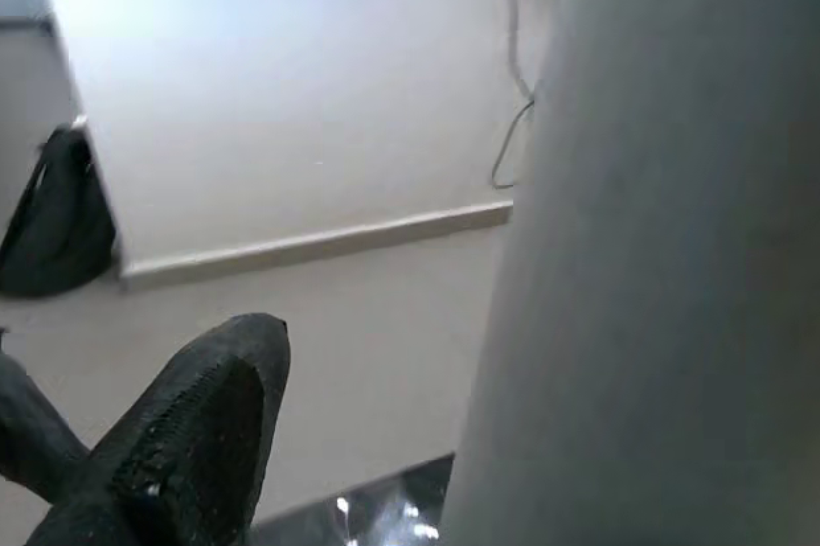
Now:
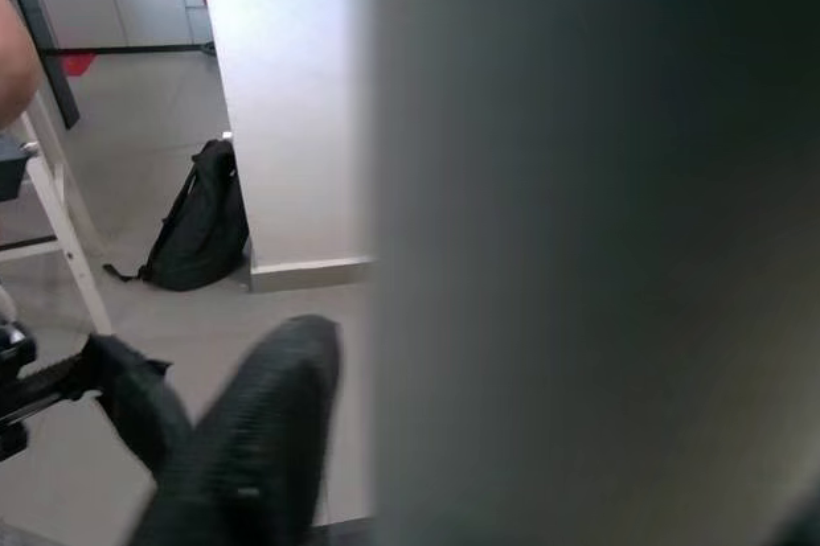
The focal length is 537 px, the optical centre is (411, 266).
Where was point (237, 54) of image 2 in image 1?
[82, 27]
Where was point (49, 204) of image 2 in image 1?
out of view
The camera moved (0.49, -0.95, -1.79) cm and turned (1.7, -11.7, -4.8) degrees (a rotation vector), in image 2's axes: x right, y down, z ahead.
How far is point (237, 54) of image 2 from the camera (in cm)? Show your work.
Same point in image 1: (82, 27)
Lens distortion: small
With the camera's turn undone = (82, 27) rotated by (-1.7, 11.7, 4.8) degrees = (238, 47)
Disparity in y = 47 - 54 = -7 px, too small to triangulate
Estimated depth ~ 102.9 cm
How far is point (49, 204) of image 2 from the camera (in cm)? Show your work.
Same point in image 1: out of view, so can't triangulate
Estimated depth ~ 94.9 cm
